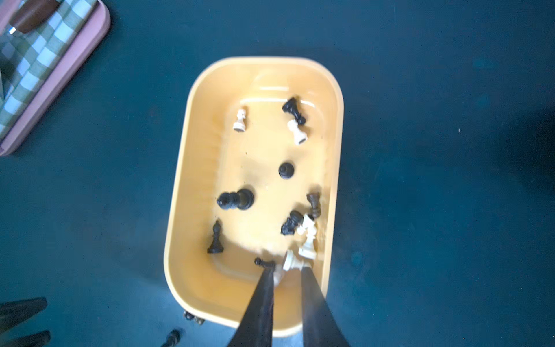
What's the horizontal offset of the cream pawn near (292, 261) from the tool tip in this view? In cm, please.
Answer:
right by 1.3 cm
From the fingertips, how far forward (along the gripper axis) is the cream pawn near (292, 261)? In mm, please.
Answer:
97 mm
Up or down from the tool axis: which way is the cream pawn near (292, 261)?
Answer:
down
